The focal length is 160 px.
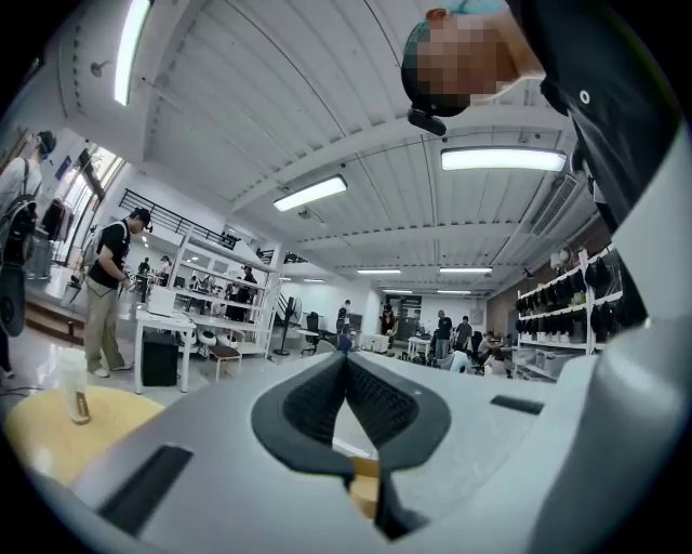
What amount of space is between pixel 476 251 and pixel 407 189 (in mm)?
2561

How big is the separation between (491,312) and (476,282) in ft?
3.89

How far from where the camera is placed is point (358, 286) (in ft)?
15.69

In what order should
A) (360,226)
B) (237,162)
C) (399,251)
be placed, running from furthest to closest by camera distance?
(399,251)
(360,226)
(237,162)

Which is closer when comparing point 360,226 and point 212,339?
point 212,339

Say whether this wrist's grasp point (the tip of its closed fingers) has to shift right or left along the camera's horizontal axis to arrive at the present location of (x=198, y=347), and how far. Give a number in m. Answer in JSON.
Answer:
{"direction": "left", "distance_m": 2.236}

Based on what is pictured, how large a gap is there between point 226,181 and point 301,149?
155.4 centimetres

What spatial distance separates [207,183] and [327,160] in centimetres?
238.0

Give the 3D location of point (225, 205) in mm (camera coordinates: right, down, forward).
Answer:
(-2348, -1368, 2732)

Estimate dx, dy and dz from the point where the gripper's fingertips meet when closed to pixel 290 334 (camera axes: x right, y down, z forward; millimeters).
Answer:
(-1526, 1733, 4345)

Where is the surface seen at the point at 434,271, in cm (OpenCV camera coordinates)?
(265.3, -6.4, 439.9)

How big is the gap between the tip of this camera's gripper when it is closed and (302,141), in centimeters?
214.4

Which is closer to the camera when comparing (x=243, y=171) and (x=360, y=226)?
(x=243, y=171)

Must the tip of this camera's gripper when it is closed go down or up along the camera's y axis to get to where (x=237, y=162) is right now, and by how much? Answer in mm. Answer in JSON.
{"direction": "up", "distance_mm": 1628}

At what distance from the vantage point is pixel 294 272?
5136 millimetres

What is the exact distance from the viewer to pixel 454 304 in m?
4.59

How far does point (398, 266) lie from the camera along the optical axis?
4.86 metres

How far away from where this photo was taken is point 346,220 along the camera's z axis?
3046 mm

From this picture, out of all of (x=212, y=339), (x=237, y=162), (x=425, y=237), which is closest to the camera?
(x=237, y=162)

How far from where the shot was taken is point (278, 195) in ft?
8.28

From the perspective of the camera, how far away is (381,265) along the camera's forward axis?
5.02 m

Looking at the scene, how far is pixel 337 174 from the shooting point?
1.59 meters

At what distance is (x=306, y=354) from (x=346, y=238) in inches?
122.62

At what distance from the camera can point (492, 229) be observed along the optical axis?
7.111 ft

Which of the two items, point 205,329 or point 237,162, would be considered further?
point 205,329

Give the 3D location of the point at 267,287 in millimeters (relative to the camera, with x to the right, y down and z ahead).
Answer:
(-1676, 313, 3458)

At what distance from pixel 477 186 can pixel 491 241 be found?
171.0 centimetres
